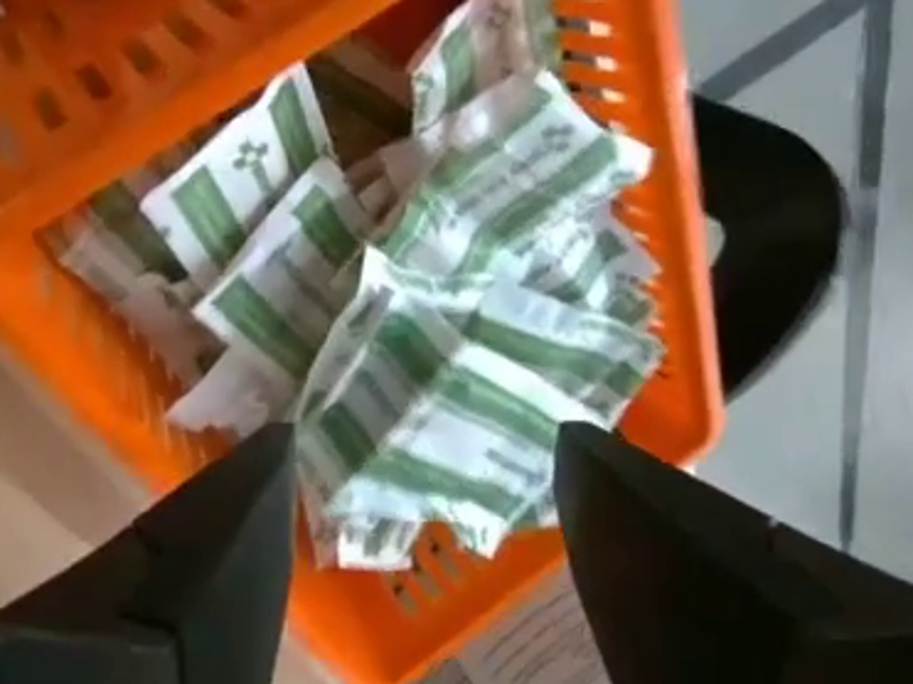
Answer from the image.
Would the small thin packet at pixel (x=217, y=193) have to move leftward in the picture to reach its centre?

No.

To push the small thin packet at pixel (x=217, y=193) off the farther of the photo's left and right edges, which side of it do I poke, left or right?

Left.

